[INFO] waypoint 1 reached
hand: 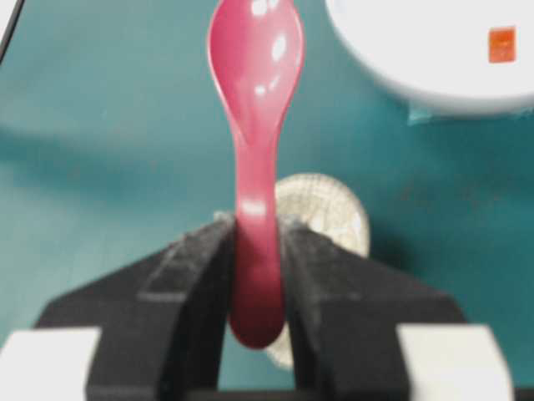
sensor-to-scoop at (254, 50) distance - 0.17 meters
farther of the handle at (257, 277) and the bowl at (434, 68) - the bowl
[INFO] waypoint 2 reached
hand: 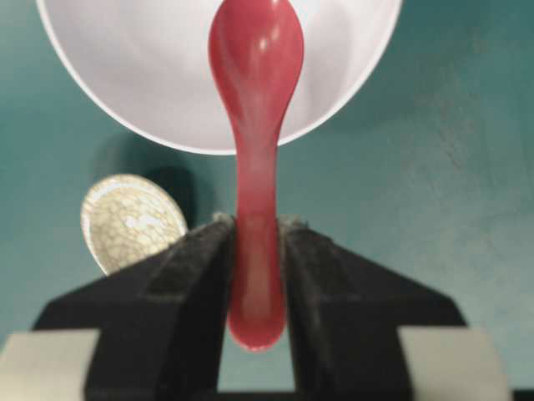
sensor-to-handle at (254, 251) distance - 0.16 meters
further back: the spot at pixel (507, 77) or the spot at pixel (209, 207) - the spot at pixel (209, 207)
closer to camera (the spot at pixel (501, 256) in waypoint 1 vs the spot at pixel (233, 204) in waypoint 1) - the spot at pixel (501, 256) in waypoint 1
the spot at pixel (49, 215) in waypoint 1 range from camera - 0.33 meters
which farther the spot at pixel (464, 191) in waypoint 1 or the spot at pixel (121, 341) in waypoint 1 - the spot at pixel (464, 191) in waypoint 1
